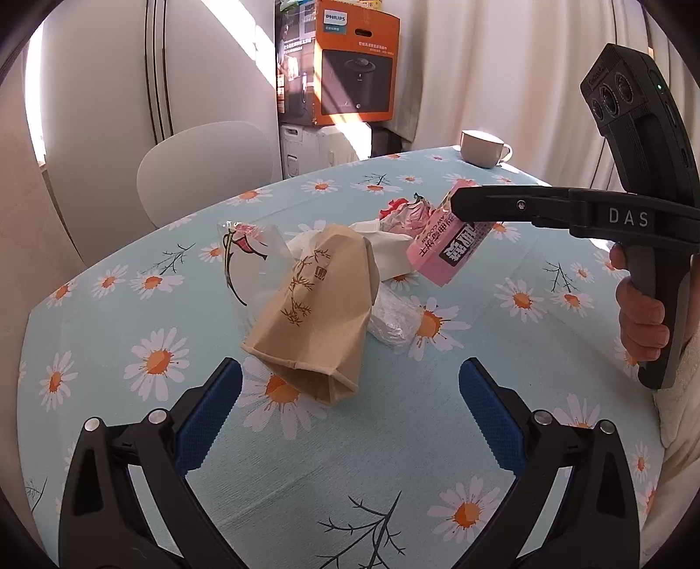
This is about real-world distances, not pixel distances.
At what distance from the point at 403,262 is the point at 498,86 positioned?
3.213 feet

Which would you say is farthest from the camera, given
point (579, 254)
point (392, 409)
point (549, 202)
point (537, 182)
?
point (537, 182)

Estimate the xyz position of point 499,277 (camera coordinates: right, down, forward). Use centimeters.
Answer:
(14.5, -0.7, 23.1)

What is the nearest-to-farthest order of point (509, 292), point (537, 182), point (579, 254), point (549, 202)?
1. point (549, 202)
2. point (509, 292)
3. point (579, 254)
4. point (537, 182)

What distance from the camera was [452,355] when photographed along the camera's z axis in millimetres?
170

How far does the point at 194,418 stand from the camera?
2.66 inches

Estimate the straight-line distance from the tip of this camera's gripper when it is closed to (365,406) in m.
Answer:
0.039

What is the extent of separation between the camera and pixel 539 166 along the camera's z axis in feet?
2.304

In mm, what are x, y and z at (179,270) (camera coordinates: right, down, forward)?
(-167, -14, 226)

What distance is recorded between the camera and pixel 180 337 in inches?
6.72

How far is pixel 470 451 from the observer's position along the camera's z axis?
120mm

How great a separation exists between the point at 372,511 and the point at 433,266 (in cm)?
14.2

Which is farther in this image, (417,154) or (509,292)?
(417,154)

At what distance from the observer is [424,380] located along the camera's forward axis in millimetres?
156

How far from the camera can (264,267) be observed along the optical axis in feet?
0.501

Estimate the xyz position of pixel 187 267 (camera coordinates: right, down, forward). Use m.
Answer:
(-0.159, -0.017, 0.230)

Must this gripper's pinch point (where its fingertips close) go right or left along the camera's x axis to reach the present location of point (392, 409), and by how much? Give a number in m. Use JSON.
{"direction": "right", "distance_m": 0.025}

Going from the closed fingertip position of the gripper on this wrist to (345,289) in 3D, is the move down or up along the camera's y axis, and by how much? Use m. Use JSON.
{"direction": "up", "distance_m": 0.033}

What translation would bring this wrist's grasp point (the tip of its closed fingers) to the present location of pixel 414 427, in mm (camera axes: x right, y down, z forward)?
(37, 46, 3)

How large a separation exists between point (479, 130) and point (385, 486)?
112.2 cm

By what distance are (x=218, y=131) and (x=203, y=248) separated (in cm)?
54.6

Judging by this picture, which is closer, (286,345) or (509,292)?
(286,345)

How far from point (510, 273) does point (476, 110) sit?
0.925 m

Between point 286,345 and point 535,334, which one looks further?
point 535,334

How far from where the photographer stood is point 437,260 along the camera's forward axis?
0.506 feet

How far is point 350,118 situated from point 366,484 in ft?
3.681

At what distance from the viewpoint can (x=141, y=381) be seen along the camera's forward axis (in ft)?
0.458
